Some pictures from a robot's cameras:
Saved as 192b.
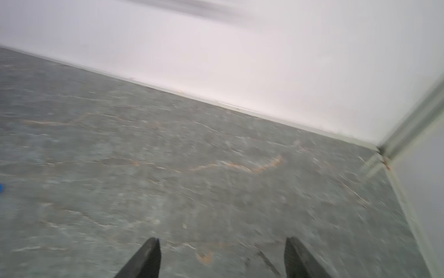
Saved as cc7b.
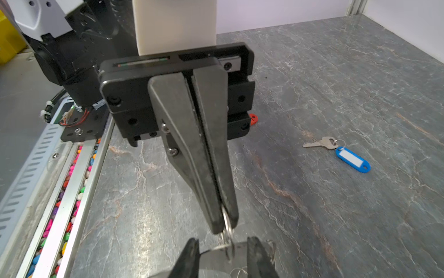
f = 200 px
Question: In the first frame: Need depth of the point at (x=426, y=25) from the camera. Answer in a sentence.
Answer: That's 0.322 m.

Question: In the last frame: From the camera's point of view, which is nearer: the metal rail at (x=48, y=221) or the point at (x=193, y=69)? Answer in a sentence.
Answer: The point at (x=193, y=69) sits closer.

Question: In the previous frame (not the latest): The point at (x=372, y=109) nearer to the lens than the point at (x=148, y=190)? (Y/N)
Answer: N

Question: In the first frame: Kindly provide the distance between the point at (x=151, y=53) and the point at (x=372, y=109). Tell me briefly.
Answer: Best guess: 0.518 m.

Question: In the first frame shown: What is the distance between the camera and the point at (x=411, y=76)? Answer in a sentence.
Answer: The point at (x=411, y=76) sits about 0.373 m away.

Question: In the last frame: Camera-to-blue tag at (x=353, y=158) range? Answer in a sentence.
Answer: That's 0.287 m.

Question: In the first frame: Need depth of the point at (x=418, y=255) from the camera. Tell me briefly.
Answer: Roughly 0.290 m.

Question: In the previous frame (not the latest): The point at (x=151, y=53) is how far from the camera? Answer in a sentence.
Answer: It's about 0.468 m away.

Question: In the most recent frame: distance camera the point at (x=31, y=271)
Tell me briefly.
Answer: 0.235 m, roughly.

